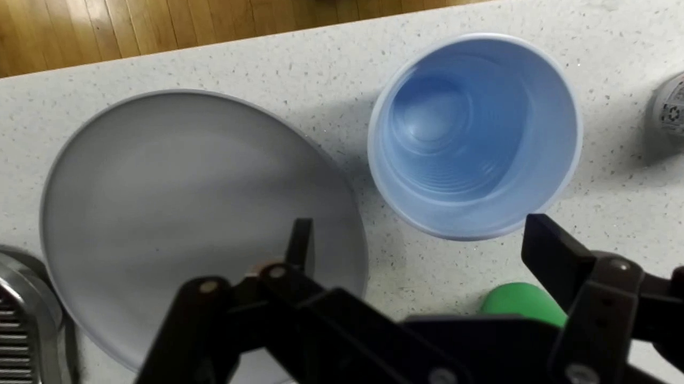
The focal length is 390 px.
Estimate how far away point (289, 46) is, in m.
0.279
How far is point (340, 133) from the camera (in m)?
0.294
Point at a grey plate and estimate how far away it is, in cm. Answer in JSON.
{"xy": [186, 177], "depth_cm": 30.7}
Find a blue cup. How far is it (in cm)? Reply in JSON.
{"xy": [476, 124], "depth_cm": 27.6}
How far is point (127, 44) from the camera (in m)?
1.165
